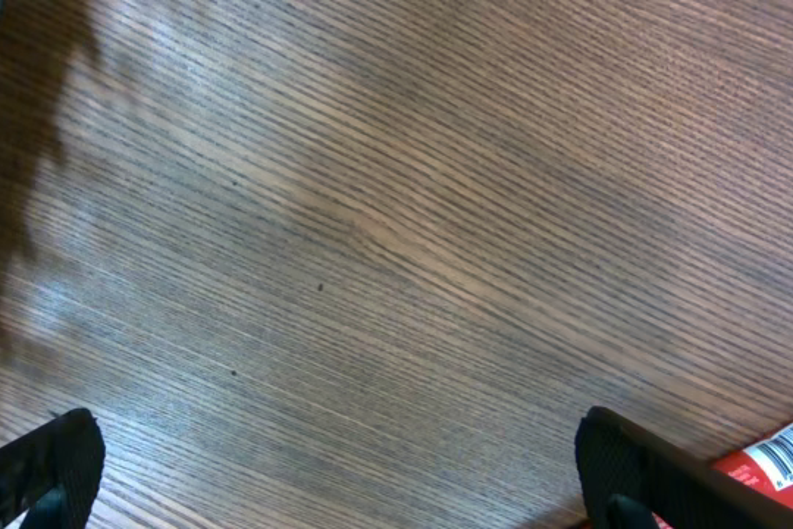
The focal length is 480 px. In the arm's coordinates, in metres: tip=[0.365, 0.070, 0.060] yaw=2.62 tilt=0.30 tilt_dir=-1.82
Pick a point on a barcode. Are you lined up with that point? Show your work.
Barcode: at (786, 448)
Going straight down, the gripper lands at: (357, 327)
Error right in the picture ≈ 0.144 m
Error up in the picture ≈ -0.036 m
Picture right, in the arm's axes = (cos(yaw), sin(yaw)) = (cos(2.62), sin(2.62)) = (-0.867, 0.498)
Picture up, in the arm's axes = (-sin(yaw), cos(yaw)) = (-0.498, -0.867)
Move = error right × picture right + error up × picture up = 0.144 × (-0.867, 0.498) + (-0.036) × (-0.498, -0.867) = (-0.107, 0.103) m
Goal = tip + move = (0.365, 0.070) + (-0.107, 0.103) = (0.258, 0.173) m
Length of the move = √((-0.107)² + 0.103²) = 0.149 m
Lined up (within 0.02 m)? 0.149 ≥ 0.02, so no
